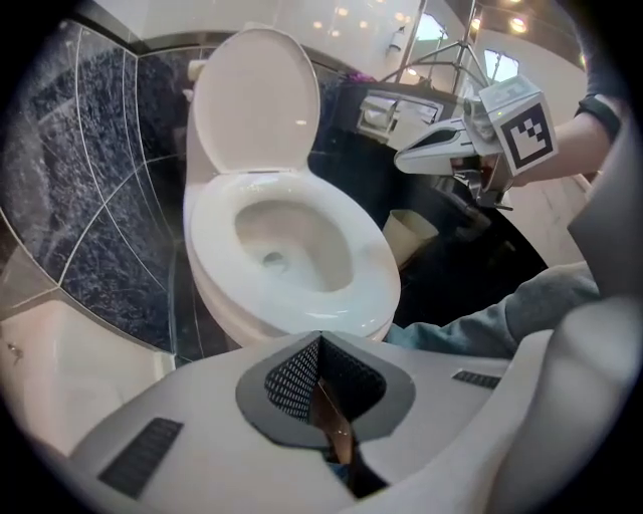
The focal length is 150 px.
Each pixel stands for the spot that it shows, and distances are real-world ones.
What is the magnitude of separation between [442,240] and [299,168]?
748 millimetres

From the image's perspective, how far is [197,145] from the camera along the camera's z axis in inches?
10.62

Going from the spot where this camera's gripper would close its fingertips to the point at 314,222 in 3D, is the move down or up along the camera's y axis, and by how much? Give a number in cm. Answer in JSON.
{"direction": "up", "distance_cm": 14.5}

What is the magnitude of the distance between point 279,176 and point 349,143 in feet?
1.986

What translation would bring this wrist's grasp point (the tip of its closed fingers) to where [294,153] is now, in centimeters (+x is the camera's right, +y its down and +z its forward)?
(-8.3, -37.2, 31.0)

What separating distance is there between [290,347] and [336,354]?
0.028m

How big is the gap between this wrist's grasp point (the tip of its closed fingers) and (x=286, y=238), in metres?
0.412

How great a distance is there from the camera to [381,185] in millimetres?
847

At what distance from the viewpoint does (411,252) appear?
622mm

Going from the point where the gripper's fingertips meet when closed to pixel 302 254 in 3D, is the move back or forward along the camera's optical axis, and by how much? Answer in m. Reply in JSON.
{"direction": "forward", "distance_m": 0.374}

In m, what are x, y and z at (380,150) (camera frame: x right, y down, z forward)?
(0.344, -0.589, 0.719)

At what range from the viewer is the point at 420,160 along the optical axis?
144mm

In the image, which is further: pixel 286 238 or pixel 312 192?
pixel 286 238

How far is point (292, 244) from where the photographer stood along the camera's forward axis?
49.5 cm

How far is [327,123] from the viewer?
61.1cm

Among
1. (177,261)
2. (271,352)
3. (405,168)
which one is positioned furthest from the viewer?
(177,261)

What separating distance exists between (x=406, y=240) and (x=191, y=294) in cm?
92.3

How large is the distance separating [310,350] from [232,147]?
477 millimetres

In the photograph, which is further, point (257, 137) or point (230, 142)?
point (257, 137)

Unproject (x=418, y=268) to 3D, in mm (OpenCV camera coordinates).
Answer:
(578, 80, 788)

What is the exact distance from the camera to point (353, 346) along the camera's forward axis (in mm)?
81

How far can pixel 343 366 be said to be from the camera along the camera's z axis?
78mm

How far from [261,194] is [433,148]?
364 mm

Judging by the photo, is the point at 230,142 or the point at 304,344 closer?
the point at 304,344

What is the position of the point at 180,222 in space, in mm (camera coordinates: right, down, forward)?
(-678, -159, 583)

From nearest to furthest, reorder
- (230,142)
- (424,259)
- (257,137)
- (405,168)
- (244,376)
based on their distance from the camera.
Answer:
(244,376) → (405,168) → (230,142) → (257,137) → (424,259)

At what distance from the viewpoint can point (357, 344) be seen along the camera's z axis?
0.084 meters
